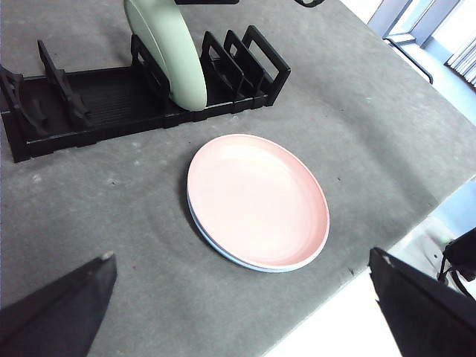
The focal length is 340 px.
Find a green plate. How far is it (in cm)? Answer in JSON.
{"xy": [167, 52], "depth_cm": 37.8}
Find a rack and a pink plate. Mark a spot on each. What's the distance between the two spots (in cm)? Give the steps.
Rack: at (97, 104), depth ~ 46.6 cm
Pink plate: at (256, 197), depth ~ 46.8 cm
Gap across the image ~ 25.5 cm
Depth gap = 46.8 - 46.6 = 0.2 cm
Distance = sqrt(gap across the image**2 + depth gap**2) = sqrt(25.5**2 + 0.2**2) = 25.5 cm
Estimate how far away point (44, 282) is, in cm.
32.6
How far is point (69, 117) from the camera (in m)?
0.434
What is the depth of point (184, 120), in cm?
50.6
